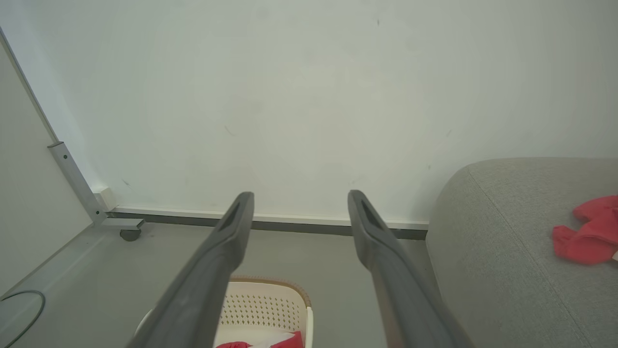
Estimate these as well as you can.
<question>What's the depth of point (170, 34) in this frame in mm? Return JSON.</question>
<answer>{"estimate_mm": 556}</answer>
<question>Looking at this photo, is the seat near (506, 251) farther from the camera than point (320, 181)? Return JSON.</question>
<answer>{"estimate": false}</answer>
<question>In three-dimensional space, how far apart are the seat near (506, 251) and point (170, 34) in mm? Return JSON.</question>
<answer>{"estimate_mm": 780}</answer>
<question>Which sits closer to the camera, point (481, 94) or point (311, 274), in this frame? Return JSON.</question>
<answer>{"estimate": "point (481, 94)"}</answer>
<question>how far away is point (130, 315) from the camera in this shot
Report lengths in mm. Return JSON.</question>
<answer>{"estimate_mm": 566}</answer>
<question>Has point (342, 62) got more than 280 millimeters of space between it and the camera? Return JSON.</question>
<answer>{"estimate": true}</answer>
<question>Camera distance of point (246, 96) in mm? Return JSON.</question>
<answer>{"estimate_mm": 603}</answer>
